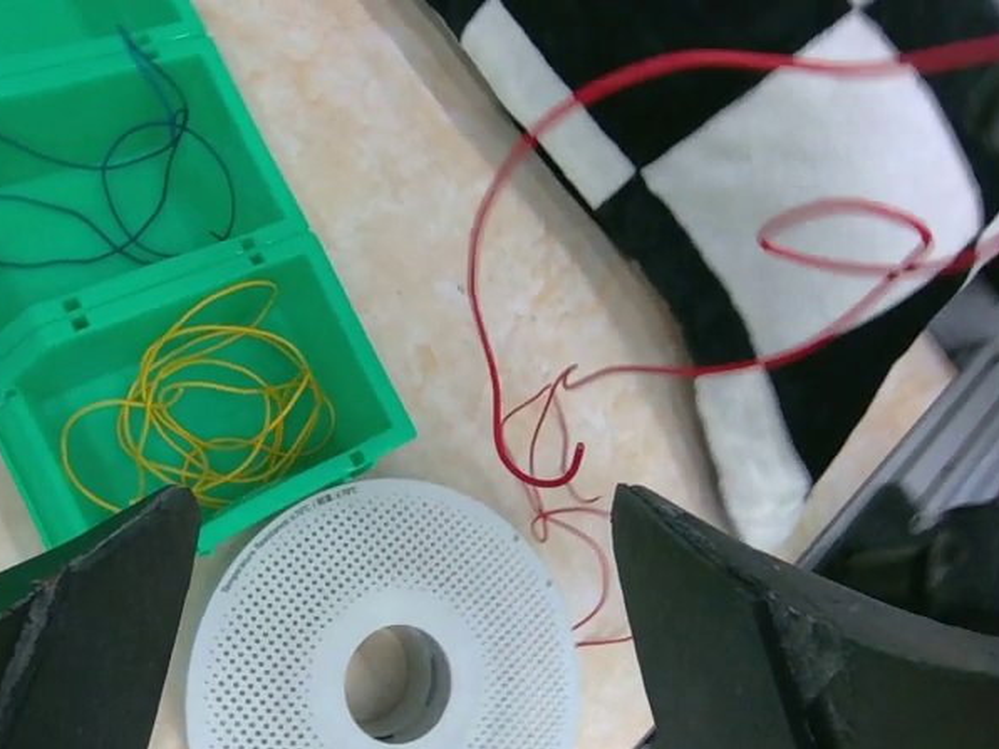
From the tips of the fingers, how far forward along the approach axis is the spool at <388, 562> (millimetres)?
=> Approx. 90 millimetres.
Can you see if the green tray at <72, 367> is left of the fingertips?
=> yes
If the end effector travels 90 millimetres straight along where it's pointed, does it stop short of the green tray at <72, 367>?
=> yes
